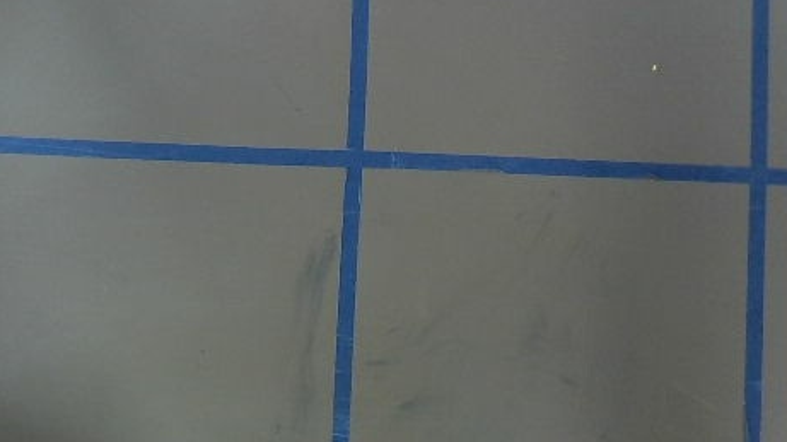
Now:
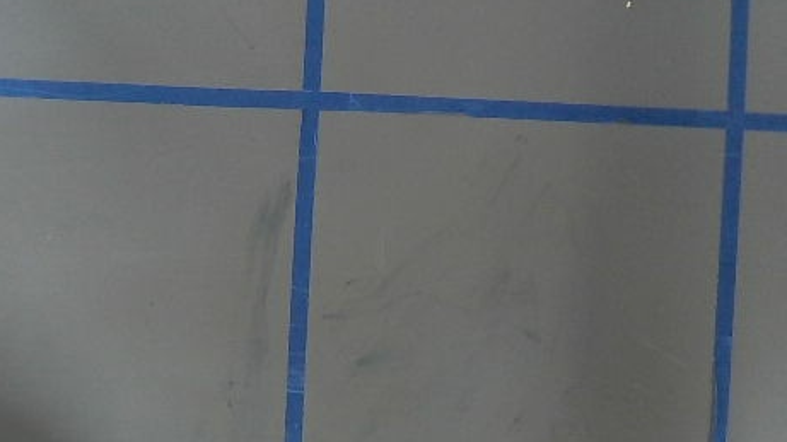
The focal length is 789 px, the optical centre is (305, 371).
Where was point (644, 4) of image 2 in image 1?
[669, 67]
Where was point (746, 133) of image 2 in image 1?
[770, 188]
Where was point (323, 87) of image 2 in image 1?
[366, 147]
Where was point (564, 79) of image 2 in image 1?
[594, 137]
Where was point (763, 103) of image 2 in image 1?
[786, 159]
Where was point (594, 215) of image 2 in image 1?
[626, 266]
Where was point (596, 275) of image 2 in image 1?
[629, 323]
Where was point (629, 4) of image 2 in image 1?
[654, 67]
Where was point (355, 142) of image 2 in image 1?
[397, 197]
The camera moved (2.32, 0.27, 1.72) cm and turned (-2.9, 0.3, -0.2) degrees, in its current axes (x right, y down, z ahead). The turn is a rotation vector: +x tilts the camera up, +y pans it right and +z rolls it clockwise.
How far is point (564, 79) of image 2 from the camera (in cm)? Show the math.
In image 1: (594, 137)
Lens distortion: small
Without the rotation = (594, 137) rotated by (2.9, -0.3, 0.2) degrees = (595, 94)
Parallax in x = 595 - 564 = 31 px
Pixels from centre = 595 - 305 = 290 px
Depth = (focal length · move right - pixels from centre · move ahead) / parallax = (789 · 2.32 - 290 · 1.72) / 31 = (1830.48 - 498.8) / 31 = 1331.68 / 31 = 43.0 cm
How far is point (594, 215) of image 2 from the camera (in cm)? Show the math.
In image 1: (626, 266)
Lens distortion: small
Without the rotation = (626, 266) rotated by (2.9, -0.3, 0.2) degrees = (624, 226)
Parallax in x = 624 - 594 = 30 px
Pixels from centre = 624 - 305 = 319 px
Depth = (focal length · move right - pixels from centre · move ahead) / parallax = (789 · 2.32 - 319 · 1.72) / 30 = (1830.48 - 548.68) / 30 = 1281.8 / 30 = 42.7 cm
